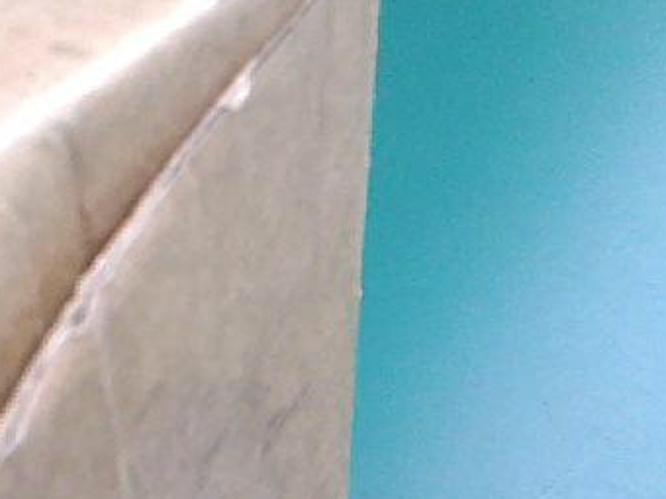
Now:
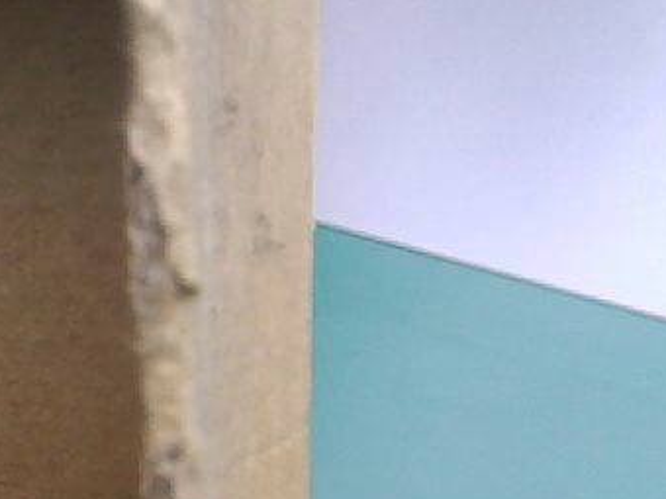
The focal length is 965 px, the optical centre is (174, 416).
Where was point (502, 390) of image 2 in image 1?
out of view
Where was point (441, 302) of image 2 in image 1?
out of view
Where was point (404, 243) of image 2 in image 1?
out of view
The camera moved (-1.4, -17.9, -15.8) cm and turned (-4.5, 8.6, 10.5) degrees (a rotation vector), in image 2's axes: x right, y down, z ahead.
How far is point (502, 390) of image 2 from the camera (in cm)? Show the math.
In image 1: out of view, so can't triangulate
Depth ~ 52.7 cm
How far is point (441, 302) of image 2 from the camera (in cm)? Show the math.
In image 1: out of view, so can't triangulate
Depth ~ 55.7 cm
